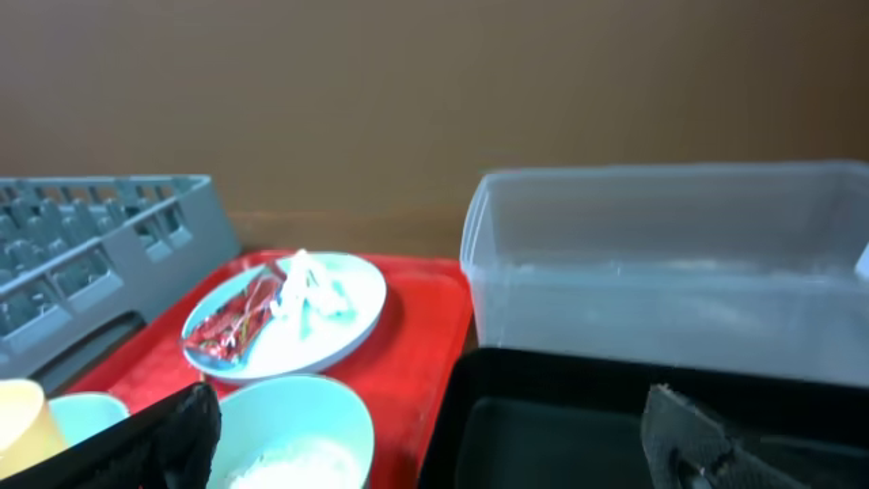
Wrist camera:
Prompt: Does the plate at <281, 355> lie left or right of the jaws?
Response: Left.

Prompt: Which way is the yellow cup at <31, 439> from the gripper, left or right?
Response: Left.

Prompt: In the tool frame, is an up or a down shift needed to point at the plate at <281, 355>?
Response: Down.

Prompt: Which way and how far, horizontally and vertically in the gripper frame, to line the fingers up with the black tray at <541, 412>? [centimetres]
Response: Right: 7.4 centimetres, down: 15.7 centimetres.

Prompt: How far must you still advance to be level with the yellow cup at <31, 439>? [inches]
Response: 3.4 inches.

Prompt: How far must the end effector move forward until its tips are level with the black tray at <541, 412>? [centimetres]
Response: 15.3 centimetres.

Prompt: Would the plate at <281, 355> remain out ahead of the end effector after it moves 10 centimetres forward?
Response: Yes.

